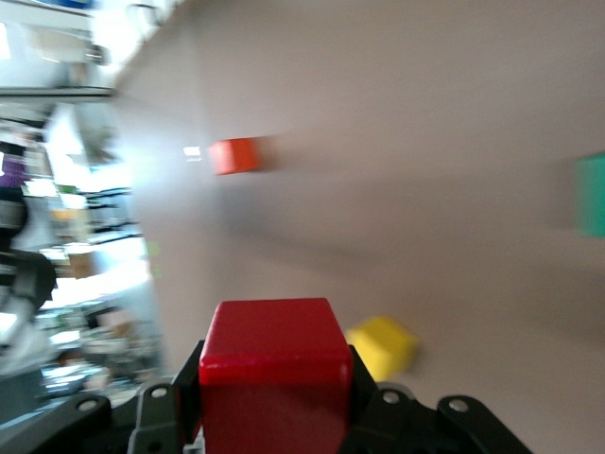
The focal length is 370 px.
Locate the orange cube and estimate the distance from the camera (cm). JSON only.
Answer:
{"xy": [233, 155], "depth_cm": 57.1}

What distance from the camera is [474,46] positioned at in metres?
0.292

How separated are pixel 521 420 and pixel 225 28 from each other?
0.643m

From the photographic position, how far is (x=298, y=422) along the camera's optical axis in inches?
4.94

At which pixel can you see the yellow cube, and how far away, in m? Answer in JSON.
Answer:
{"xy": [382, 345], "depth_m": 0.394}

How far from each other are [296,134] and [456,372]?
346mm

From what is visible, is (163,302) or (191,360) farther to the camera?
(163,302)

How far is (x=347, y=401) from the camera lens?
12.5 centimetres

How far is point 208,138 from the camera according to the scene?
72.5 centimetres

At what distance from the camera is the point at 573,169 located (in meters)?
0.256

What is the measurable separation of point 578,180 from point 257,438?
0.268 metres

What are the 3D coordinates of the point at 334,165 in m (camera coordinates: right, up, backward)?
(0.036, 0.077, -0.454)

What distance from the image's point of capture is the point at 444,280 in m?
0.363

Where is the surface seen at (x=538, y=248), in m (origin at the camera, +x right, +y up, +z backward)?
(0.185, -0.016, -0.287)

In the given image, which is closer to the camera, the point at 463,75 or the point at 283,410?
the point at 283,410

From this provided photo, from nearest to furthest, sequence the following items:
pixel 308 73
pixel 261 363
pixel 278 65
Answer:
1. pixel 261 363
2. pixel 308 73
3. pixel 278 65

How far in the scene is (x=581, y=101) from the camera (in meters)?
0.245

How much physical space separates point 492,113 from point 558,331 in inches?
7.18

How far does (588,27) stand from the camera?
0.235 metres
